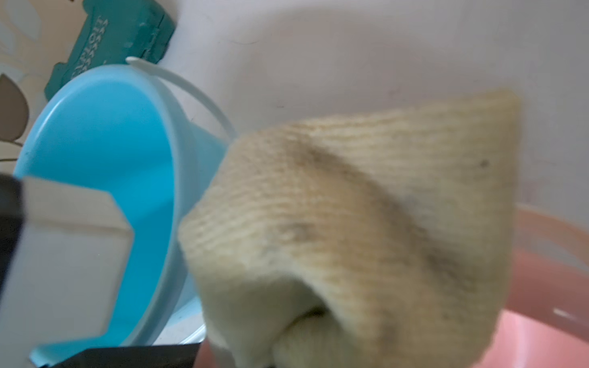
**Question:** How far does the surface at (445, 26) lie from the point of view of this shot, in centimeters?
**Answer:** Around 29.5 cm.

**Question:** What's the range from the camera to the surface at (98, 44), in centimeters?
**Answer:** The camera is 48.1 cm from the surface at (98, 44).

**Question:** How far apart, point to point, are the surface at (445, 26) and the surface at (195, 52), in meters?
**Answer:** About 0.352 m apart.

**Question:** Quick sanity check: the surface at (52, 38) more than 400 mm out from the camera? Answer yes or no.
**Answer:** Yes

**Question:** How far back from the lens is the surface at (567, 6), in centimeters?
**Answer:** I'd estimate 25.5 cm.

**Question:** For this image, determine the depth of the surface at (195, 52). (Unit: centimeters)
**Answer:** 43.9 cm or so.

